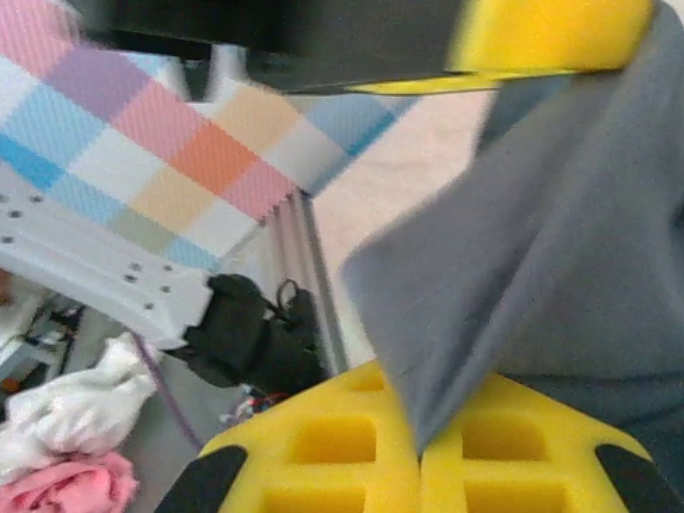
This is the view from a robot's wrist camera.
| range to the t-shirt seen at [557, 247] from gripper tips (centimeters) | 3.4 |
